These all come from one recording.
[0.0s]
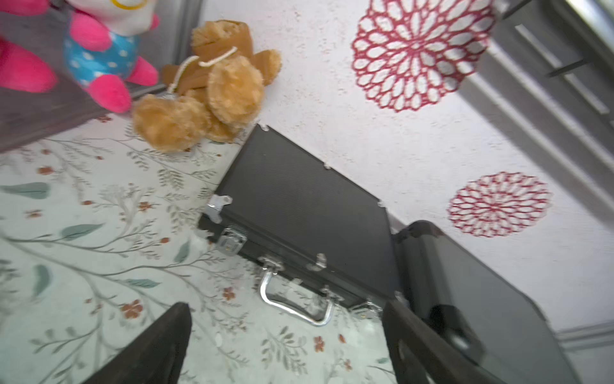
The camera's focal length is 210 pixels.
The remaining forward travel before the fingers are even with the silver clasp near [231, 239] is 13.2 cm.
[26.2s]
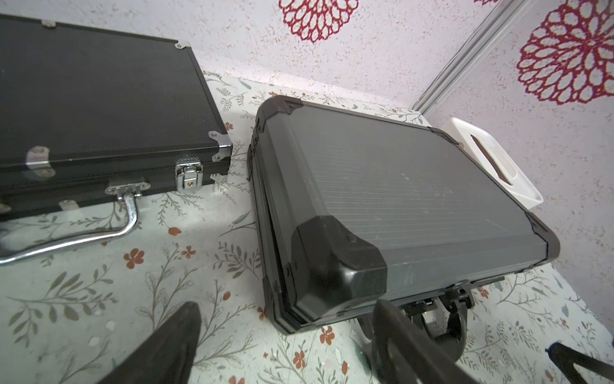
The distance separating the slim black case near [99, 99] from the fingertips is 25.2 cm.
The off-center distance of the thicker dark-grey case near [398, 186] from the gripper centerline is 10.2 cm to the right.
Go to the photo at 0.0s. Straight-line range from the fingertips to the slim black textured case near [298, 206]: 20.3 cm.
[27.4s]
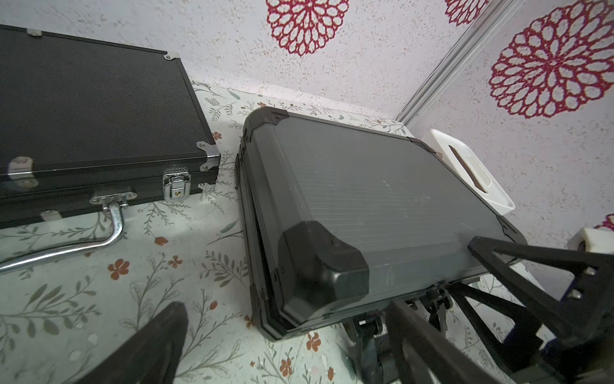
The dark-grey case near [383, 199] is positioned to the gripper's right.
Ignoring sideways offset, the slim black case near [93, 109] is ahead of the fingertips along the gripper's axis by 15.7 cm.
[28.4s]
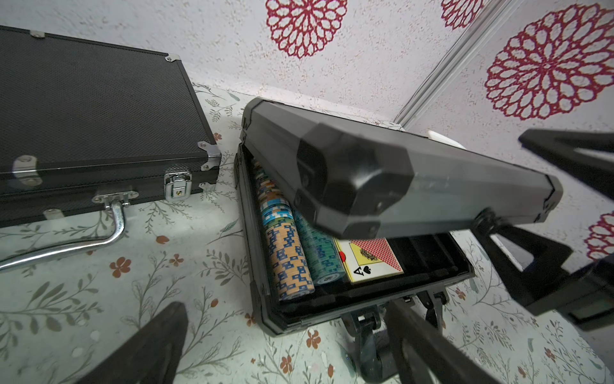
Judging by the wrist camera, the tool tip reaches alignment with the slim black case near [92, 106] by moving up.
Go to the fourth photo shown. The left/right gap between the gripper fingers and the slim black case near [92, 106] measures 19.7 cm to the left.
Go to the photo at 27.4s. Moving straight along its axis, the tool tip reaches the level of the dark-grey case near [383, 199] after 11.2 cm.
